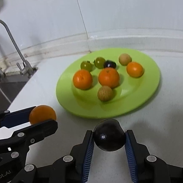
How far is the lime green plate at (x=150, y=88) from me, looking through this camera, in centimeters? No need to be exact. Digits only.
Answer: 22
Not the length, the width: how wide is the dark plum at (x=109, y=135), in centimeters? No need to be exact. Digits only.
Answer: 3
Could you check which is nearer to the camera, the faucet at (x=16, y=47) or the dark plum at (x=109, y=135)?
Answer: dark plum
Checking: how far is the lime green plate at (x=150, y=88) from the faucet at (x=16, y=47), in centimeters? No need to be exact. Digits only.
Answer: 42
